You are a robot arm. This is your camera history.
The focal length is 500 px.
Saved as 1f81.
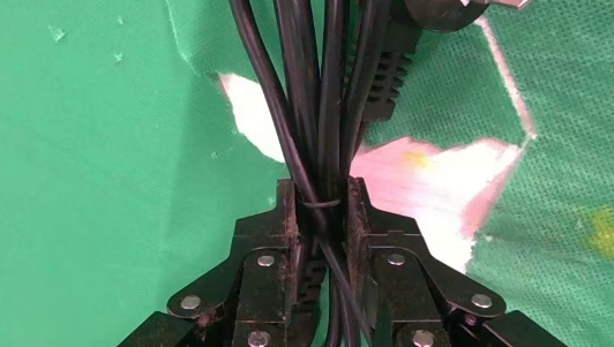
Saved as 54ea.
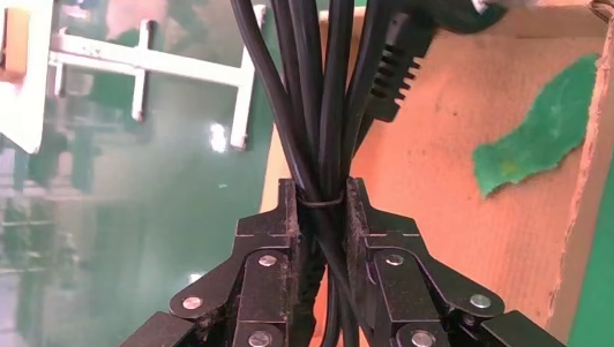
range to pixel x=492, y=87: 14 in
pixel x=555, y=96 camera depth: 13 in
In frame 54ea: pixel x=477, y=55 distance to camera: 14 in
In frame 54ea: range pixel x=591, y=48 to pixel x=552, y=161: 3 in
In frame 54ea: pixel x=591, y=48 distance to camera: 12 in
